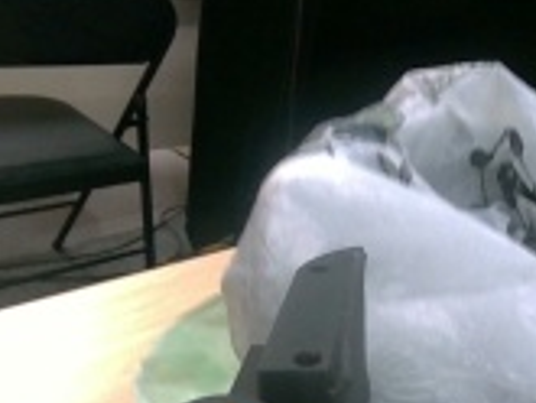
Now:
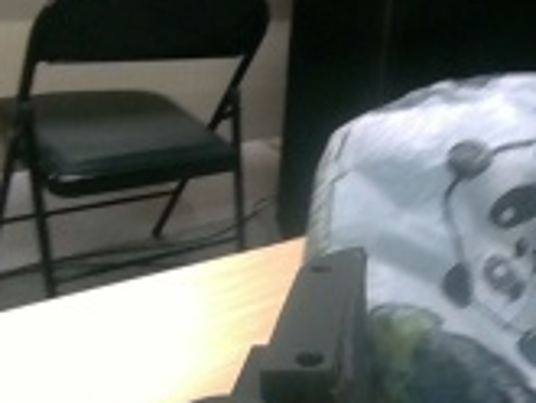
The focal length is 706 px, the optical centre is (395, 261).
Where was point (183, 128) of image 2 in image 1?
[85, 136]
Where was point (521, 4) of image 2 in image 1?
[430, 16]
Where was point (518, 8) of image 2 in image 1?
[427, 19]
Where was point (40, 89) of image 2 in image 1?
out of view
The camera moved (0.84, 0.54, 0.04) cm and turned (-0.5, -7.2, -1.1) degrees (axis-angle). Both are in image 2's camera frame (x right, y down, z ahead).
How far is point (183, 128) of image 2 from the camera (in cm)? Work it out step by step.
Same point in image 1: (85, 136)
Lens distortion: small
With the camera's turn undone = (85, 136) rotated by (0.5, 7.2, 1.1) degrees = (188, 131)
Shift in x = 188 - 183 = 5 px, too small to triangulate
Depth ≈ 149.2 cm
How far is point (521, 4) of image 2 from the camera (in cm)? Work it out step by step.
Same point in image 1: (430, 16)
Lens distortion: small
With the camera's turn undone = (430, 16) rotated by (0.5, 7.2, 1.1) degrees = (525, 7)
Shift in x = 525 - 521 = 4 px, too small to triangulate
Depth ≈ 153.2 cm
